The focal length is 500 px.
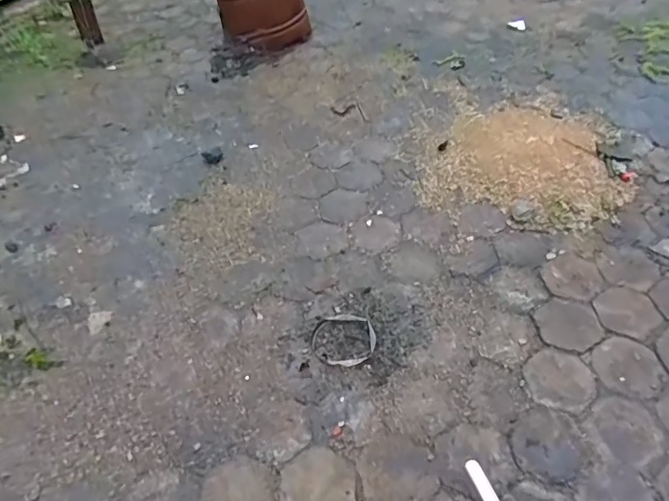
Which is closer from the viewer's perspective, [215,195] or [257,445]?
[257,445]

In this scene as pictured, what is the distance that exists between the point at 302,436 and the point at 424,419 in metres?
0.40

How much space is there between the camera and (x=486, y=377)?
1.71m

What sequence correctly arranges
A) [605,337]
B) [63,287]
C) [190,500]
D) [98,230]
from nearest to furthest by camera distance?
[190,500] → [605,337] → [63,287] → [98,230]

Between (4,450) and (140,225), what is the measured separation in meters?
1.09

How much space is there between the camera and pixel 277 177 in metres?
2.69

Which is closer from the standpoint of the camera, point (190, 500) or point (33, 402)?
point (190, 500)

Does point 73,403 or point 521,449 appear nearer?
point 521,449

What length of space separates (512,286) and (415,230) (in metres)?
0.51

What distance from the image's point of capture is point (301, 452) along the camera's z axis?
5.167 feet

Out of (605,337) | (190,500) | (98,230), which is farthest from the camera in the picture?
(98,230)

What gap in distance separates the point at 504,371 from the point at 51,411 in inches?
62.33

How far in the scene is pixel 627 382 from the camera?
1641 millimetres

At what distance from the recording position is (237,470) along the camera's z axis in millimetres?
1551

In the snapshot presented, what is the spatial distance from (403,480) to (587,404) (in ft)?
2.18

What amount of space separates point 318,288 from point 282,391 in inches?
18.48

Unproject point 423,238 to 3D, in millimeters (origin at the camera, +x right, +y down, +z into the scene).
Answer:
(407, -56, 2247)

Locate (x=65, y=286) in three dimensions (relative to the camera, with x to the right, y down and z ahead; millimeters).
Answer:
(-1165, 158, 2223)

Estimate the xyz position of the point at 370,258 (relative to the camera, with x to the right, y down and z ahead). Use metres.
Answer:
(0.161, 0.036, 2.169)

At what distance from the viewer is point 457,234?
225.7 centimetres

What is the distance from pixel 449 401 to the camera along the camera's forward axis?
1.64 metres

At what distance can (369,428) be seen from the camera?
1607 mm

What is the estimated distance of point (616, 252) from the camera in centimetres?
209.7
